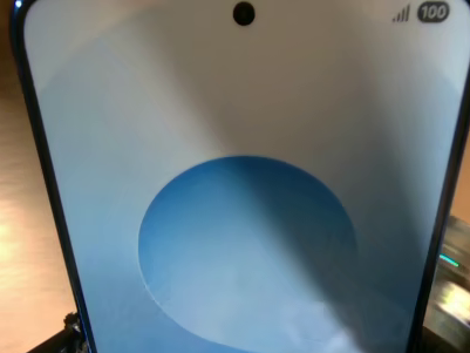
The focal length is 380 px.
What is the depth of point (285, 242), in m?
0.078
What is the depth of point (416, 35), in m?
0.061
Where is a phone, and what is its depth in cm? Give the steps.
Pixel: (250, 123)
Edges: (54, 211), (448, 211)
Apparent span = 448 - 54 = 394 px
Physical span ≈ 7.8 cm
Depth = focal length × physical span / apparent span = 380 × 7.8 / 394 = 7.5 cm
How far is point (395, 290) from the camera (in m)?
0.081
